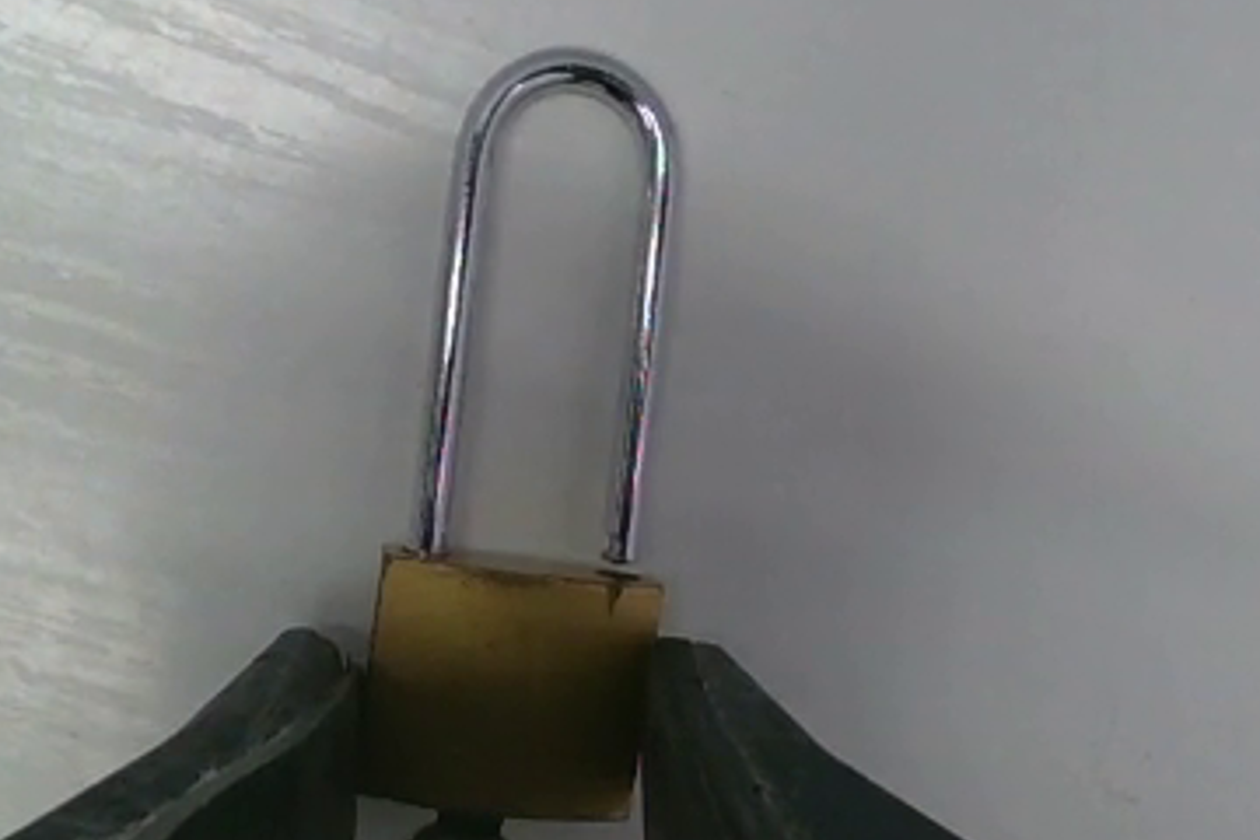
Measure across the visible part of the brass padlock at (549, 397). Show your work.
Physical size ≈ 8.3 cm
Edge pixels: (490, 813), (598, 58)
Size in the image = sqrt((598 - 490)^2 + (813 - 58)^2) = 763 px
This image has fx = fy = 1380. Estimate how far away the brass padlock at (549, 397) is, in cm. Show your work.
Depth = focal length * physical size / size in the image = 1380 * 8.3 / 763 = 15.0 cm
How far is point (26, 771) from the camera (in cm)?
15.4
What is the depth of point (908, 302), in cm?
15.8
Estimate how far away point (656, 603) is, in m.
0.148
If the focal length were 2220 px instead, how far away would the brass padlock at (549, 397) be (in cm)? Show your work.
Depth = focal length * physical size / size in the image = 2220 * 8.3 / 763 = 24.1 cm
